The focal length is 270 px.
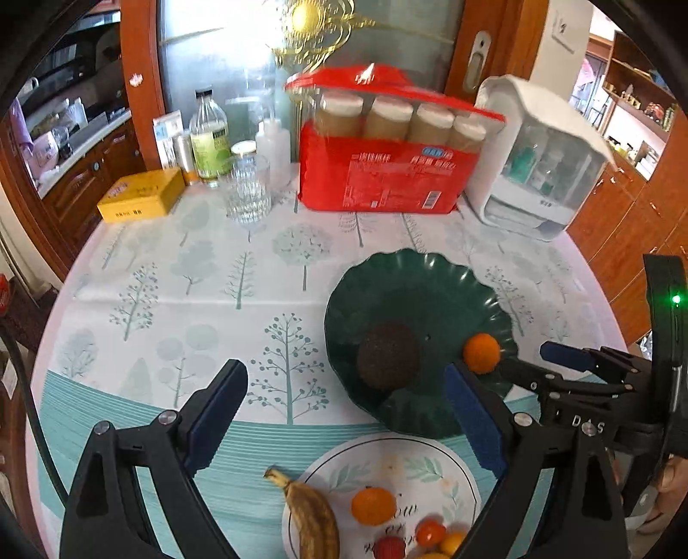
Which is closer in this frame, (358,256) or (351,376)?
(351,376)

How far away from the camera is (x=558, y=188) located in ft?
1.163

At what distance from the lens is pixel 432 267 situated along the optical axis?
347 millimetres

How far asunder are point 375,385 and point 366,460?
7.9 cm

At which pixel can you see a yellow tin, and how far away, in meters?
[142,196], 0.354 meters

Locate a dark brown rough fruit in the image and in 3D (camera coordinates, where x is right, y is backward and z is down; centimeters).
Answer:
[388,355], at (4.1, -22.9, 5.7)

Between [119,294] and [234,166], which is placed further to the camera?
[234,166]

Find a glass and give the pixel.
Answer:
(248, 189)

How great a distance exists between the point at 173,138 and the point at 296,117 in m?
0.257

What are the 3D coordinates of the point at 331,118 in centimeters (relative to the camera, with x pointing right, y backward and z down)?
(-1.3, -27.6, -21.3)

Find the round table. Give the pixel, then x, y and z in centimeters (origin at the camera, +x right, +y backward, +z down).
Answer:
(171, 280), at (-23.8, -31.5, -1.6)

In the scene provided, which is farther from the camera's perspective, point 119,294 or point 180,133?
point 180,133

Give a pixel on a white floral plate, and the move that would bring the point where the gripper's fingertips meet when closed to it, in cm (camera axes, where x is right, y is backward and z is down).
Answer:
(387, 464), offset (4.5, -8.8, 13.6)

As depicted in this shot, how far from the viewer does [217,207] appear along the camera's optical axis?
410mm

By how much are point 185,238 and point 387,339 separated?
1.127ft

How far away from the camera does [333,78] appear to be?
253 mm

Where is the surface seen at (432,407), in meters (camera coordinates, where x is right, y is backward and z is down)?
(0.095, -0.249, 0.122)

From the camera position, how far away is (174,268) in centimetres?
32.7

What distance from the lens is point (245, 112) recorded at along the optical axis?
42.4 centimetres

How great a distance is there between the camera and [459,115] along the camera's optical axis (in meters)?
0.305

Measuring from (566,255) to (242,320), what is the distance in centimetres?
67.8

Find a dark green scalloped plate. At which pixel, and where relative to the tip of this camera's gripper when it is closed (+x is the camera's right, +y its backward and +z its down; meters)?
[412, 283], offset (0.092, -0.206, -0.045)

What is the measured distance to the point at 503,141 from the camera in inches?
12.92
